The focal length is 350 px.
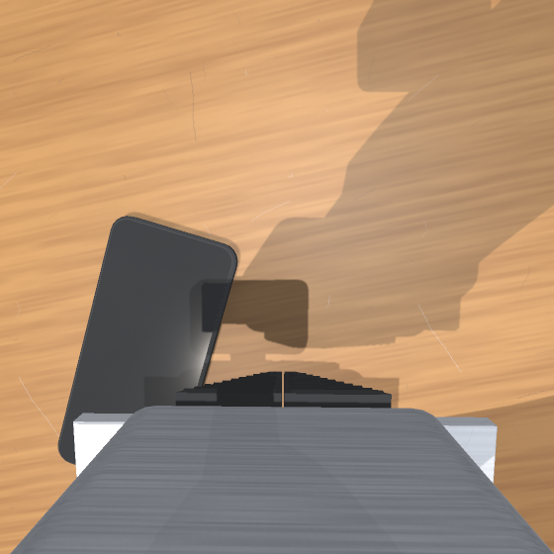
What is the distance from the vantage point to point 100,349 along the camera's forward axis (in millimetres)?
190

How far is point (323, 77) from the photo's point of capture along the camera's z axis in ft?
0.587

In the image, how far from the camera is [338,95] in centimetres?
17.9

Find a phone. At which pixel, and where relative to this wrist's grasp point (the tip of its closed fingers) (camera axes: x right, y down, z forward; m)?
(148,322), offset (-0.071, -0.024, 0.036)

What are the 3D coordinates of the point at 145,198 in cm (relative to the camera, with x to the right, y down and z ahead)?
(-7.1, -4.3, 19.0)

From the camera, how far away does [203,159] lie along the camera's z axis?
0.610 ft

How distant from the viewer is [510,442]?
188 mm

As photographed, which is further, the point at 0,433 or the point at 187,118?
the point at 0,433

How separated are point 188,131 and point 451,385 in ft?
0.641

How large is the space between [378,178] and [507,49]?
8.7 centimetres

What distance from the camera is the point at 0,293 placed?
0.654 ft

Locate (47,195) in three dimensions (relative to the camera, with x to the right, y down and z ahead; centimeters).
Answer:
(-12.6, -4.5, 19.3)

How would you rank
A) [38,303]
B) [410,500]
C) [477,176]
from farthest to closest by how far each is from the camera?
[38,303], [477,176], [410,500]

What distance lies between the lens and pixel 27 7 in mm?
185

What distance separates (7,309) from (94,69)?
5.57 inches

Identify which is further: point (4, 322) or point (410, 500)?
point (4, 322)

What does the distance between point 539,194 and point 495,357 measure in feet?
0.284

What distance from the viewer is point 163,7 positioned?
0.181 m
